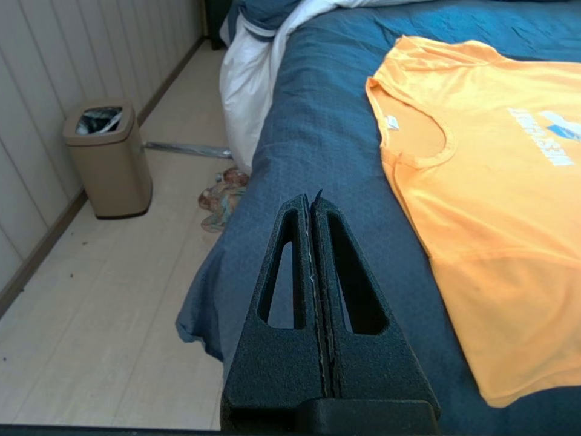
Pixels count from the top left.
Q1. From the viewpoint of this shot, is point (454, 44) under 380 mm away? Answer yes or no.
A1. No.

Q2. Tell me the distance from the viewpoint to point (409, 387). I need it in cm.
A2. 7.2 cm.

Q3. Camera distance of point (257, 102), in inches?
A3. 38.3 in.

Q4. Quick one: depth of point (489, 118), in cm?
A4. 51.1 cm.

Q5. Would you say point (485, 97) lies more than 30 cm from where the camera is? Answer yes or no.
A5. Yes.

